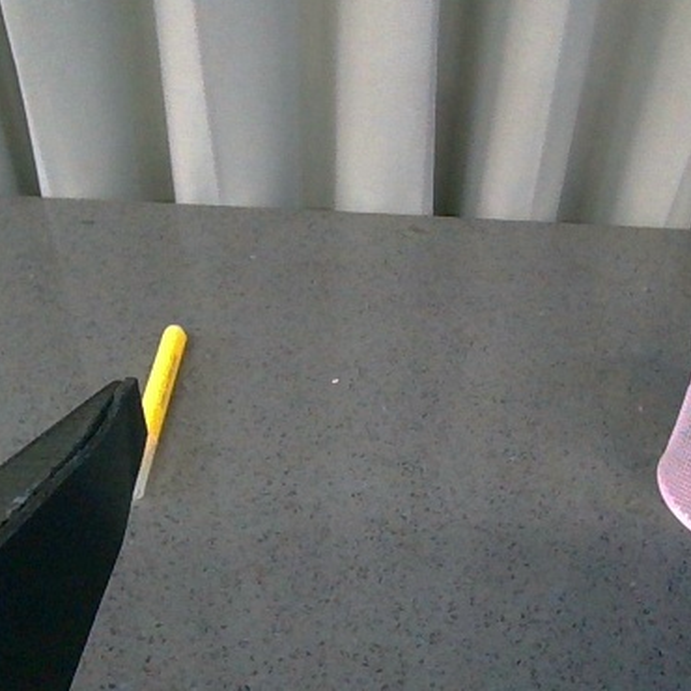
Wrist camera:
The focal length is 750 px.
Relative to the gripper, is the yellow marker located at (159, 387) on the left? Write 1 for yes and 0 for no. 1
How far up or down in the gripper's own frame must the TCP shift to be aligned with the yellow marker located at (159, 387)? down: 22.3 cm
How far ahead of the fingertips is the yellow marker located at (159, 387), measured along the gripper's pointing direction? approx. 27.0 cm
